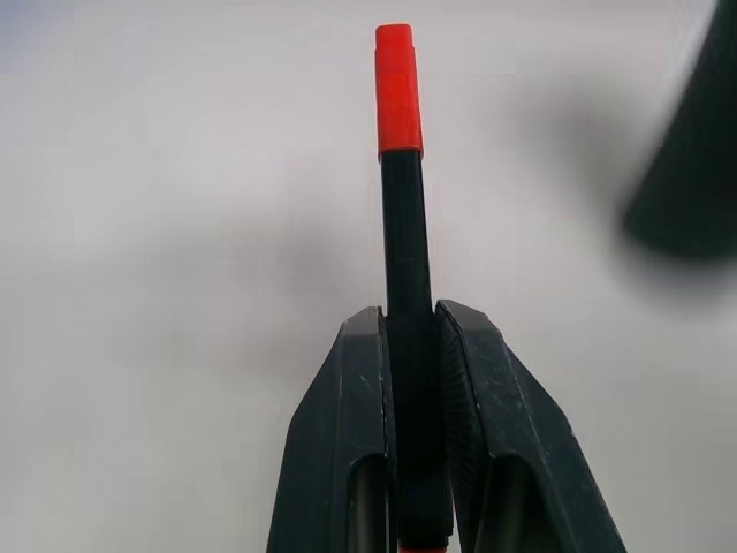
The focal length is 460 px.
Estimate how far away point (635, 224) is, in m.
0.215
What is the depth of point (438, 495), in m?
0.081
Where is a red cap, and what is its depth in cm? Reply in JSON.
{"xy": [394, 88], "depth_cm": 11.2}
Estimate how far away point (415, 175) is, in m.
0.104
